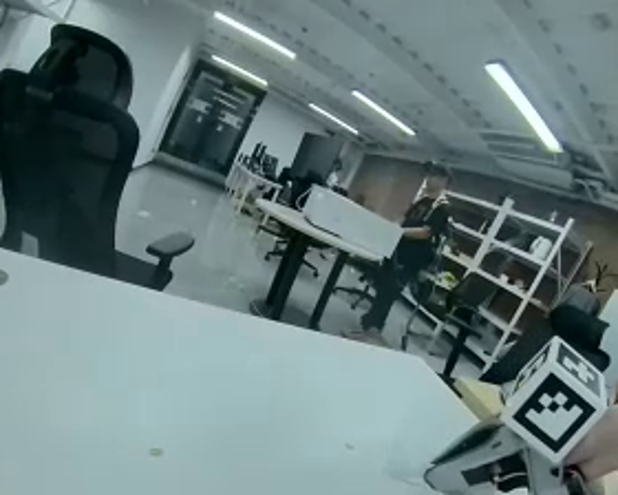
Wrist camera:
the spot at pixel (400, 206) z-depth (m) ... 5.15
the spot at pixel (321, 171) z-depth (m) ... 4.90
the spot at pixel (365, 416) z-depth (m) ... 0.38
